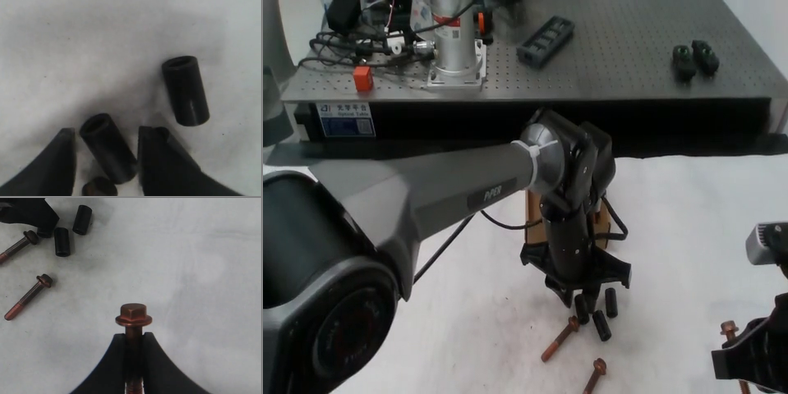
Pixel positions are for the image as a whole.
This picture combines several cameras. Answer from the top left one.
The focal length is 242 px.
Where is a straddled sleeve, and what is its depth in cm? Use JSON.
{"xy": [107, 147], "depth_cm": 12.1}
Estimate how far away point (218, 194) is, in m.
0.06
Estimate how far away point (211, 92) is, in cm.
14.8
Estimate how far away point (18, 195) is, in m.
0.07
